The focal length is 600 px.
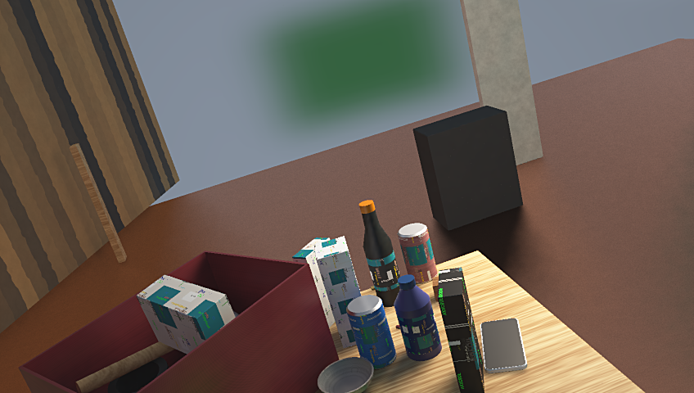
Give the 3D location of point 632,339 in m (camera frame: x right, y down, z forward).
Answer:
(0.996, 0.499, 2.106)

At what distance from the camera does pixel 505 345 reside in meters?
1.046

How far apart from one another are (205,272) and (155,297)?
0.239 m

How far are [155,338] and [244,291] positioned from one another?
0.191m

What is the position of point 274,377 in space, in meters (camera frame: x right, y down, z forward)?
(-0.120, 0.300, 1.001)

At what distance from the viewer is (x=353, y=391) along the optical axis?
1007 mm

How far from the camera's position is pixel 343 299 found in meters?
1.150

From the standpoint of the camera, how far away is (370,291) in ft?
4.497

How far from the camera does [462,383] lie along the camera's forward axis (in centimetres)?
95.6

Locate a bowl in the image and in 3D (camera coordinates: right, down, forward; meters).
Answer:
[346,376], at (-0.001, 0.324, 1.089)

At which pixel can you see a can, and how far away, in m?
[417,252], 1.310 m

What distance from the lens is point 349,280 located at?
1139mm

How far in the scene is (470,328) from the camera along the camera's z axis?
92.0 cm

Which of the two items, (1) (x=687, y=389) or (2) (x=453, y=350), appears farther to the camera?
(1) (x=687, y=389)

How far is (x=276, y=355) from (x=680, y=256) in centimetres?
212.1

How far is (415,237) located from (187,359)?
0.589m

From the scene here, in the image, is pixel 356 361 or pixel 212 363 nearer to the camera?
pixel 212 363

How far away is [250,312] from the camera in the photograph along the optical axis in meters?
0.959

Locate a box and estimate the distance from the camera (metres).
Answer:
(184, 312), 0.952 metres

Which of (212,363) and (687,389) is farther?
(687,389)
